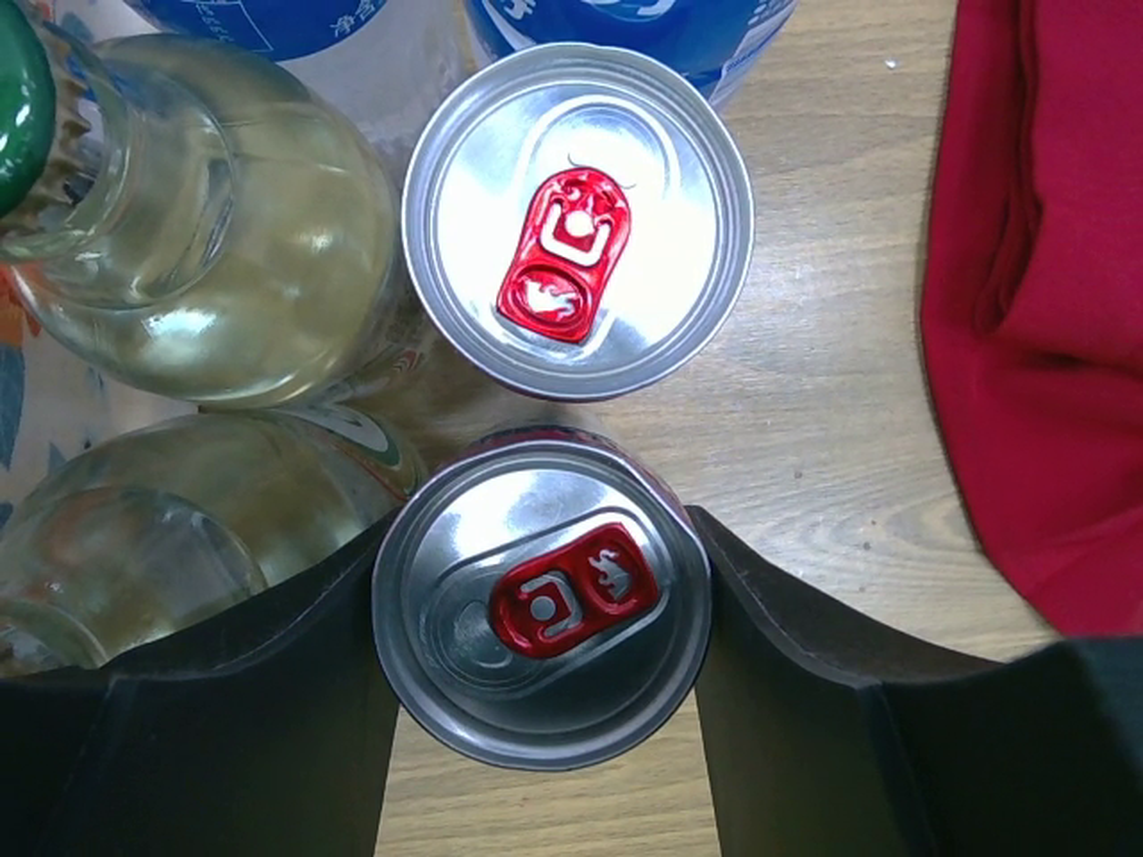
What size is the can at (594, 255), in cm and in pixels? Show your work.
True size ≈ 5.1 cm
Opposite edges: (498, 62), (656, 379)
Size in pixels = √((656 − 498)² + (379 − 62)²) = 354 px
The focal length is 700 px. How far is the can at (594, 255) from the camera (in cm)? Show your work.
Distance from the camera = focal length × true size ÷ size in pixels = 700 × 5.1 ÷ 354 = 10.1 cm
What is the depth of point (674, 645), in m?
0.106
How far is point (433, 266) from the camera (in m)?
0.104
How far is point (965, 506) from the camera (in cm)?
24.6
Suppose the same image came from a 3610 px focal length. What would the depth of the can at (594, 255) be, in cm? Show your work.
Distance from the camera = focal length × true size ÷ size in pixels = 3610 × 5.1 ÷ 354 = 52.0 cm
